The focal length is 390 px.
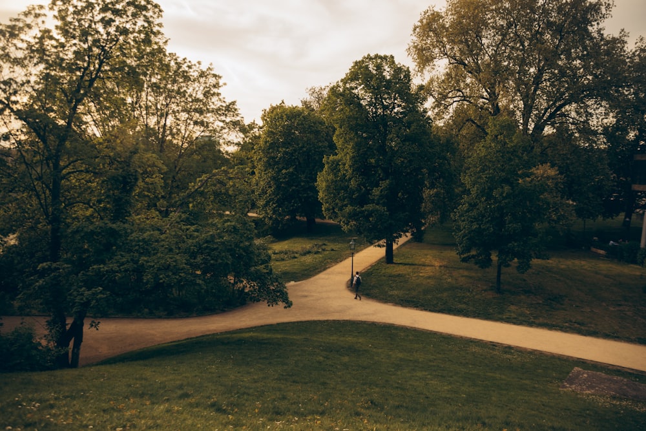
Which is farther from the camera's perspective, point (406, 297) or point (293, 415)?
point (406, 297)

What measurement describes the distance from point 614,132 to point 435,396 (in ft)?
106

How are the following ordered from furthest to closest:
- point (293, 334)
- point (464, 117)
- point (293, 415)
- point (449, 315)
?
point (464, 117) → point (449, 315) → point (293, 334) → point (293, 415)

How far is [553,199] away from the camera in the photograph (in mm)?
29656

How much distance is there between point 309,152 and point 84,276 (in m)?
33.5

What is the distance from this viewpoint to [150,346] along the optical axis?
1666 cm

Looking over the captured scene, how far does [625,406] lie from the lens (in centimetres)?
1168

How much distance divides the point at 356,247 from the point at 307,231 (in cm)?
1099

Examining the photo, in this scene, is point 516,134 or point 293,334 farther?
point 516,134

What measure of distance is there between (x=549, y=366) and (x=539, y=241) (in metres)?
9.85

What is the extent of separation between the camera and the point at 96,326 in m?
13.3

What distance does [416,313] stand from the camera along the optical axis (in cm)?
2184

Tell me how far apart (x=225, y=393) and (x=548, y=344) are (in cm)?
1475

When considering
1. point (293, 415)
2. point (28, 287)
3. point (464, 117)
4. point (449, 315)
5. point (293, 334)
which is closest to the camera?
point (293, 415)

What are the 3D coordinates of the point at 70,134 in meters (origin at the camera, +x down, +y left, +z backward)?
(-2.88, 9.01, -13.93)

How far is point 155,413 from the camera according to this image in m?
9.05

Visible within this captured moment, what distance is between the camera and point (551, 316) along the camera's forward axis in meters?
21.1

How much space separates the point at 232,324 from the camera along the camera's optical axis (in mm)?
19781

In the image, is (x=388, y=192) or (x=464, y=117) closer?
(x=388, y=192)

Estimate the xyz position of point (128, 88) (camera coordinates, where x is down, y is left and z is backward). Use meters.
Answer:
(-5.51, 8.40, -16.91)

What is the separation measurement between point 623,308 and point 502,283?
639 cm

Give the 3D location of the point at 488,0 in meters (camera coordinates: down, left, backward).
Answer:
(-17.97, -13.83, -32.75)

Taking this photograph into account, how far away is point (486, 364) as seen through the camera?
15.0 meters
